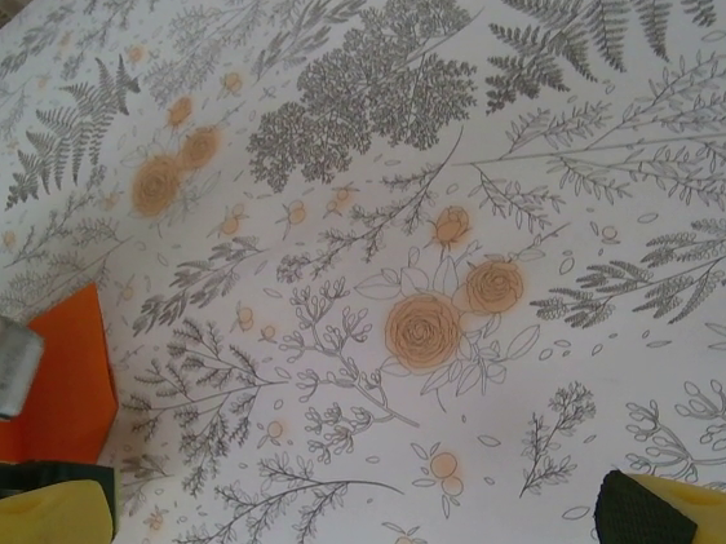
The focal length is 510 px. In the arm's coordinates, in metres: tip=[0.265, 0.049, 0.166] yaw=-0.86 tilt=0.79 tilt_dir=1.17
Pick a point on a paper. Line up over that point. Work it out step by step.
Paper: pixel (62, 380)
Going straight down, the gripper lands at: (492, 462)
Gap right in the image: about -0.286 m
Gap up in the image: about 0.054 m
Image right, in the arm's axes = (cos(yaw), sin(yaw)) = (cos(-0.86), sin(-0.86)) = (0.652, -0.758)
Image up, in the arm's axes = (-sin(yaw), cos(yaw)) = (0.758, 0.652)
Move = gap right * image right + gap up * image up = -0.286 * (0.652, -0.758) + 0.054 * (0.758, 0.652) = (-0.146, 0.252) m
Target = tip + move = (0.265, 0.049) + (-0.146, 0.252) = (0.119, 0.301) m
Length of the move = sqrt((-0.146)^2 + 0.252^2) = 0.291 m
Lined up before the move (within 0.02 m)? 0.291 >= 0.02, so no
